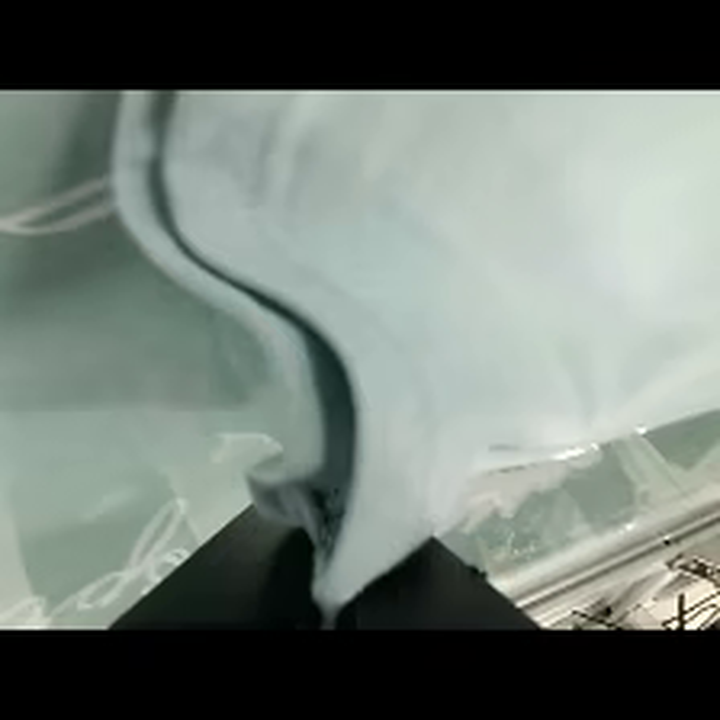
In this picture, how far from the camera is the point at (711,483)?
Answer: It's 0.456 m away.
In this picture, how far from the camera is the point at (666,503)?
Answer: It's 0.442 m away.
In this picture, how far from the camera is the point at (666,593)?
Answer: It's 0.587 m away.
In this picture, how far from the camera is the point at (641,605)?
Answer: It's 0.591 m away.
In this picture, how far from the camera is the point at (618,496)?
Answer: It's 0.389 m away.
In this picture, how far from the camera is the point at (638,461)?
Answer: It's 0.363 m away.
